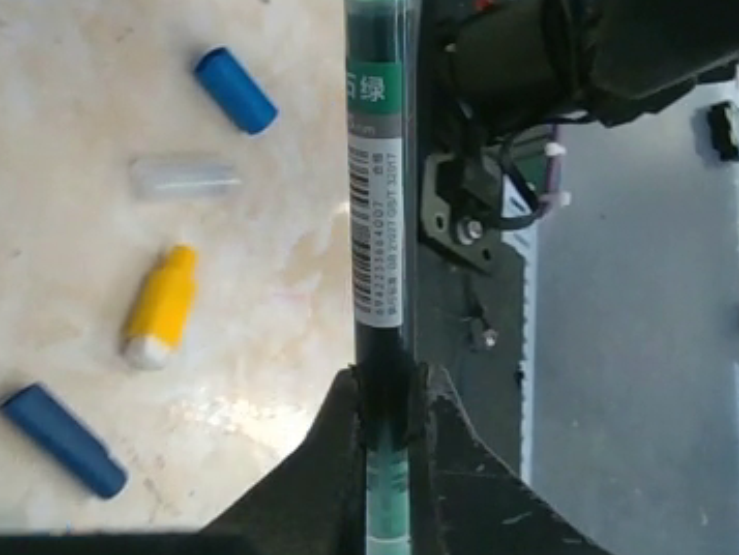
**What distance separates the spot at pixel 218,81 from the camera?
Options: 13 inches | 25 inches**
13 inches

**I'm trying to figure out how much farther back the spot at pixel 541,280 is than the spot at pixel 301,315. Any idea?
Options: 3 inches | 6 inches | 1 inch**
6 inches

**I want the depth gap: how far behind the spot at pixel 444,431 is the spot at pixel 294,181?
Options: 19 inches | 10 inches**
10 inches

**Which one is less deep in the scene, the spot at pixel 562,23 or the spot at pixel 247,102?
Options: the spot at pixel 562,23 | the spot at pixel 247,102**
the spot at pixel 247,102

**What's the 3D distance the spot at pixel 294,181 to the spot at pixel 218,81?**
2 inches.

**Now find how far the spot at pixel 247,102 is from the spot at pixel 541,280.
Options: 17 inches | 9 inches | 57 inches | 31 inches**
9 inches

